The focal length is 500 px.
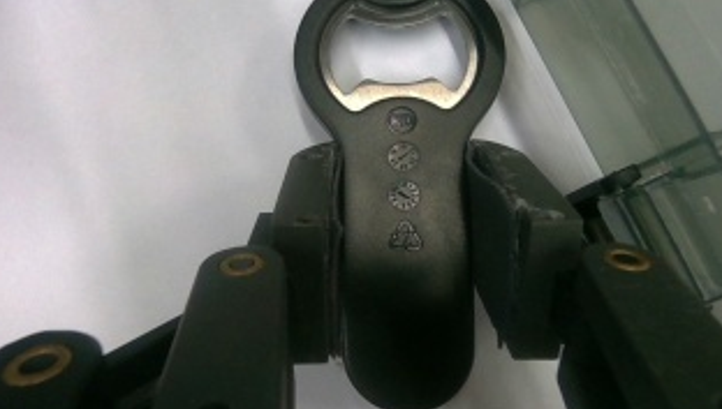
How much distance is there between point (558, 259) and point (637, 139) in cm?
2.9

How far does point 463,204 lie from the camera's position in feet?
0.298

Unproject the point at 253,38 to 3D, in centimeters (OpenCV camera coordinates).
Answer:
(-2.7, -4.1, 12.4)

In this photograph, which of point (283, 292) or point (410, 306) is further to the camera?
point (410, 306)

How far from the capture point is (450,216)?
0.090 metres

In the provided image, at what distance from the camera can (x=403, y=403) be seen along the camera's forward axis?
89mm

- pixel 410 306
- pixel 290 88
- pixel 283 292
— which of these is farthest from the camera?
pixel 290 88

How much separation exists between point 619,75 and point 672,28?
0.043 m

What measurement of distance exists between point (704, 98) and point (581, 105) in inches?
1.18

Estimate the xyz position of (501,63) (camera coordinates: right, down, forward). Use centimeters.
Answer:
(2.7, -2.7, 9.6)

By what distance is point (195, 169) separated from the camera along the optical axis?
12.2cm

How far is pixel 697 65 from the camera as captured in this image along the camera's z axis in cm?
11.0

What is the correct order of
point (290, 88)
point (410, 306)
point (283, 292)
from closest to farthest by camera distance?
point (283, 292) < point (410, 306) < point (290, 88)

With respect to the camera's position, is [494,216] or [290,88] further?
[290,88]

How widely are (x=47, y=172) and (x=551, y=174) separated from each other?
12.2 cm

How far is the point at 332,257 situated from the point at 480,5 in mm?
58

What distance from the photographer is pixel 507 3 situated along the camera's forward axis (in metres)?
0.116

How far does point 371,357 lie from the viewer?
0.290ft

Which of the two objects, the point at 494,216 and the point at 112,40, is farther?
the point at 112,40

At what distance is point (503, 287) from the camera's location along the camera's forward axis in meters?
0.080

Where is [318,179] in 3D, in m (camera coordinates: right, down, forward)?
(-0.007, -0.004, 0.087)

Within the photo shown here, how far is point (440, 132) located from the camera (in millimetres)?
93

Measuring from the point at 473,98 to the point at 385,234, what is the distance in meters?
0.031
